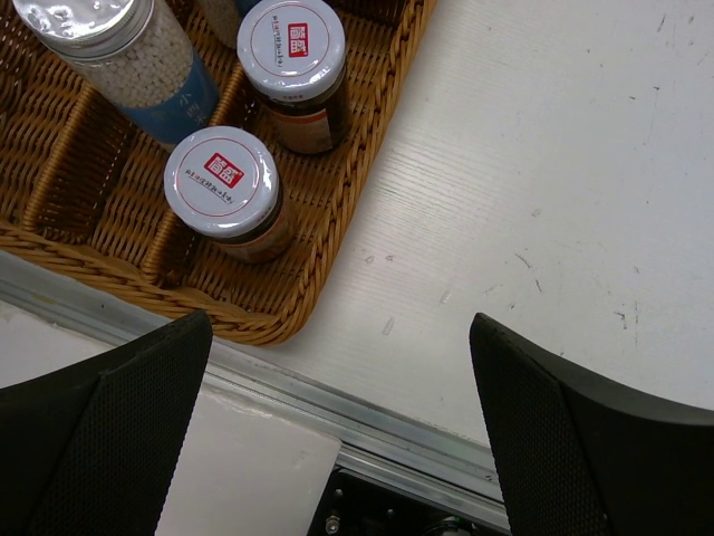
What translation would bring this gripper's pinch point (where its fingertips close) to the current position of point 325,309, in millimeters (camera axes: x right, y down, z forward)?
(-18, 10, 182)

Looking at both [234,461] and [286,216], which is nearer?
[286,216]

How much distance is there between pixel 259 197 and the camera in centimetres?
23.5

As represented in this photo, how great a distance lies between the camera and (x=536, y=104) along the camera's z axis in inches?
13.59

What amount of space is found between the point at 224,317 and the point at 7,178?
8.73 inches

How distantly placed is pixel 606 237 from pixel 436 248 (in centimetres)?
13.2

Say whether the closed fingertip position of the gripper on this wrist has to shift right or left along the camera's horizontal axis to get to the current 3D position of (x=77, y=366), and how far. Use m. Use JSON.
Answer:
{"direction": "left", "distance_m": 0.056}

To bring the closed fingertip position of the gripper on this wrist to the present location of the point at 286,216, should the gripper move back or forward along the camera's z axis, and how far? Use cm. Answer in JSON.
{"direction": "forward", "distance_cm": 13.4}

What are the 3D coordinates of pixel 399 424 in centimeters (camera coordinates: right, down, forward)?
(3.2, 11.2, 32.4)

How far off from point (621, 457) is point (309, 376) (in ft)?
0.912

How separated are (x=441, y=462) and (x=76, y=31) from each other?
334mm

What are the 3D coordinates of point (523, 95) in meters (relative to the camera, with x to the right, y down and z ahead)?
(0.133, -0.143, 0.346)

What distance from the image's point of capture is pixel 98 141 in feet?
1.011

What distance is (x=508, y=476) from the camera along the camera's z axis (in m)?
0.112

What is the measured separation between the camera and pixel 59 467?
2.96 inches

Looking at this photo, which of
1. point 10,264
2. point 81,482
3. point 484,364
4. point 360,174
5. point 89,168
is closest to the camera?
point 81,482

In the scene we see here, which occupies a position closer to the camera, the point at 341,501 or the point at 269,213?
the point at 269,213

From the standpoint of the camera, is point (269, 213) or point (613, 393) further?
point (269, 213)

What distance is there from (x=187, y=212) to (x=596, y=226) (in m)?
0.295

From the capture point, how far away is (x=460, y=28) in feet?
1.151

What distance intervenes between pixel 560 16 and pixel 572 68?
0.150 feet

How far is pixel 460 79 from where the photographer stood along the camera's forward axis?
347mm

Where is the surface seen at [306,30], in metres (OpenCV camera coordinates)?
(-0.029, -0.137, 0.244)

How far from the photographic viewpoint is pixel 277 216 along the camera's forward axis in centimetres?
26.1

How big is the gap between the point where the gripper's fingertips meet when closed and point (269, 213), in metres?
0.117

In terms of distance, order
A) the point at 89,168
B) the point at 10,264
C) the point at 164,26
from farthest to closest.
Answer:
the point at 10,264 → the point at 89,168 → the point at 164,26

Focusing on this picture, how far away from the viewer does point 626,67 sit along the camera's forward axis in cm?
34.8
